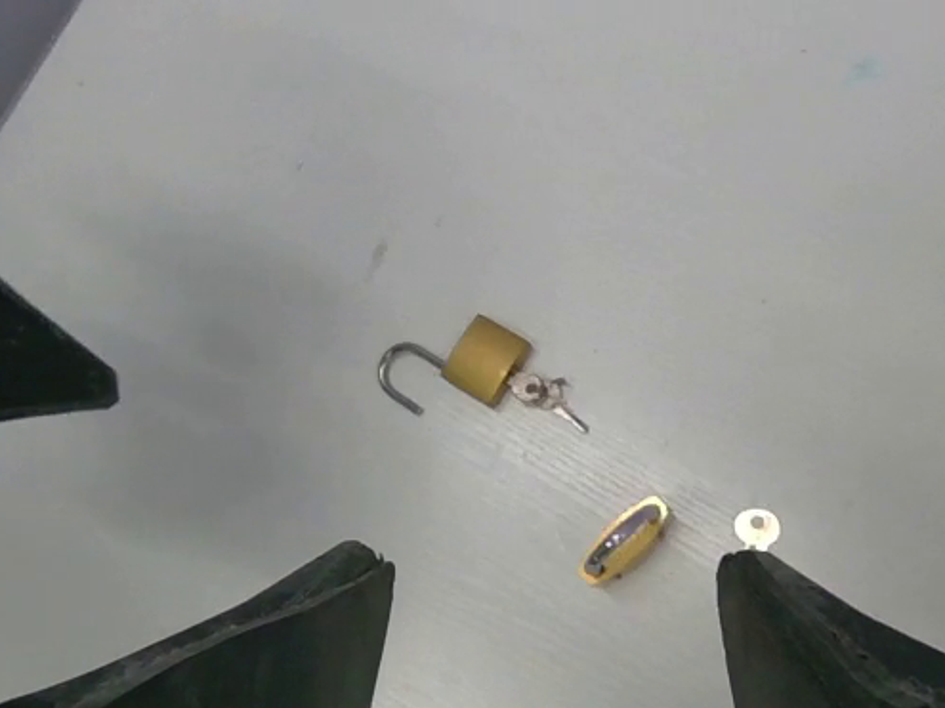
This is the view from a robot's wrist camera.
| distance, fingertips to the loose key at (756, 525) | 24 cm |
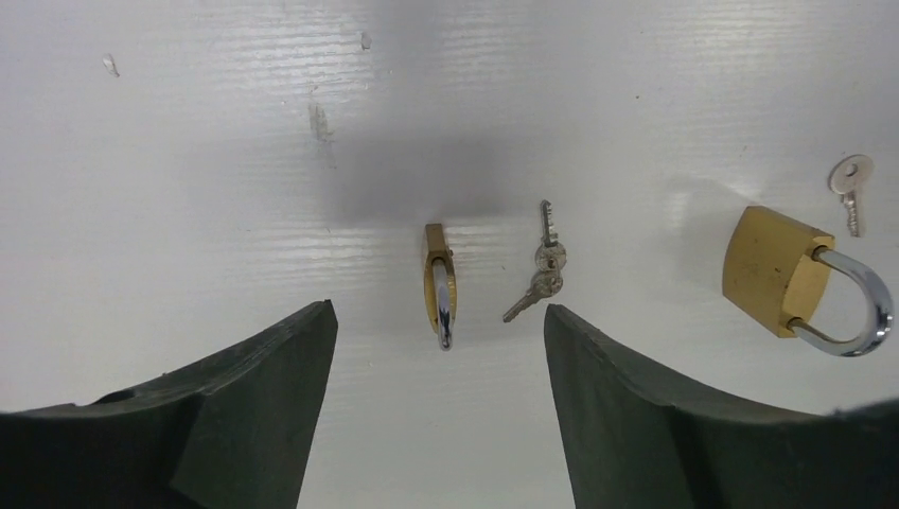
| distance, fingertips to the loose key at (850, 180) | 21 cm |
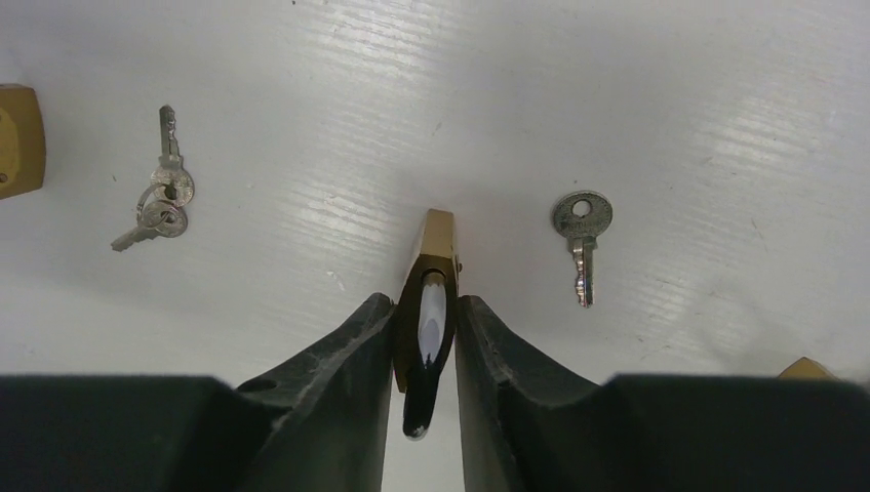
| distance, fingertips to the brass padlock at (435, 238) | 3 cm |
